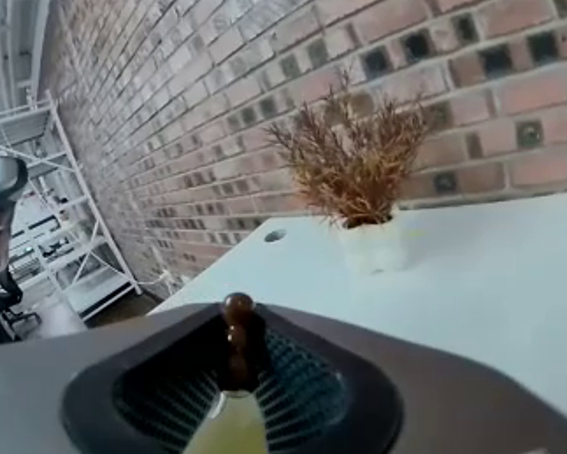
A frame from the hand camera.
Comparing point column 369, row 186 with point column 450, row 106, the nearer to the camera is point column 369, row 186.
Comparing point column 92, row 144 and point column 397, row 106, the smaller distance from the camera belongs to point column 397, row 106.
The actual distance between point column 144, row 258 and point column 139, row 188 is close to 701 millimetres.
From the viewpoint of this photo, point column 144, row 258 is 1730 millimetres away.
